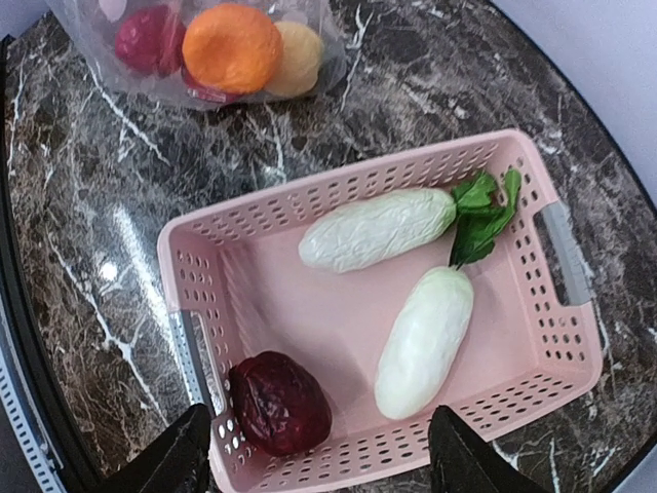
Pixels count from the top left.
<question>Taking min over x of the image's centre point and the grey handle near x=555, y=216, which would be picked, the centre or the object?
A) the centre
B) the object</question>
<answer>A) the centre</answer>
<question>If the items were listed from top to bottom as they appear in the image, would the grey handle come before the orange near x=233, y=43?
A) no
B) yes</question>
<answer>A) no</answer>
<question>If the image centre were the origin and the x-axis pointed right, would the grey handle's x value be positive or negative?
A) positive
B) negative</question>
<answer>A) positive</answer>
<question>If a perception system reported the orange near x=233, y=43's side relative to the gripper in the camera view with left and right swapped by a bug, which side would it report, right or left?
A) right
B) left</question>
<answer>A) right</answer>
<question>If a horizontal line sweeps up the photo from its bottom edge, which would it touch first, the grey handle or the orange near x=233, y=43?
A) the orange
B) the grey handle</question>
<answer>B) the grey handle</answer>
